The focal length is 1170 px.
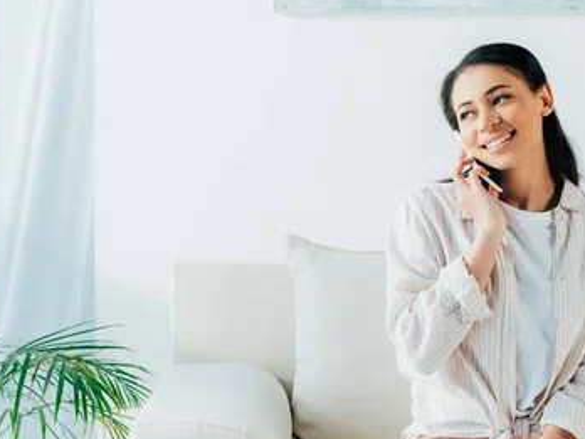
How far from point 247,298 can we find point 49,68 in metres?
0.76

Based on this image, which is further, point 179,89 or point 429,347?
point 179,89

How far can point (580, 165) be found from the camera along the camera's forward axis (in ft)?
8.84

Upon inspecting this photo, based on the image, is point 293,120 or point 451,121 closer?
point 451,121

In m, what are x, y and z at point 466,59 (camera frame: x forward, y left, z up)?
(1.99, -0.30, 0.27)

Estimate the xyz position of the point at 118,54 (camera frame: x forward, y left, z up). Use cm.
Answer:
(273, 40, 38)

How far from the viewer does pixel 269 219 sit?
9.02 feet

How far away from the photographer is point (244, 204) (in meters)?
2.75

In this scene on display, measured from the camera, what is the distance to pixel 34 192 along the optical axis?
2.80 meters

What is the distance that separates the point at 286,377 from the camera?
96.8 inches

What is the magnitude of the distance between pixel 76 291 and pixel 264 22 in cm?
79

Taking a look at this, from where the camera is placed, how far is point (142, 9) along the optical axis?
2.72 meters

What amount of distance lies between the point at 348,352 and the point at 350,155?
0.59 m

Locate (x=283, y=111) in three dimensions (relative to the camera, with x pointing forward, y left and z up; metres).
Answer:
(2.73, 0.02, 0.25)

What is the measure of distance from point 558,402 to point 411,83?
1046mm

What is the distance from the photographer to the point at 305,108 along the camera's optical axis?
8.94 feet

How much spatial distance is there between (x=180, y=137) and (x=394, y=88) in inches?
20.1

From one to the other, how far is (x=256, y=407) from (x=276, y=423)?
44mm

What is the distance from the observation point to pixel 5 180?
2.79 meters

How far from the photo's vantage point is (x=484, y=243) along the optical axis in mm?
1861
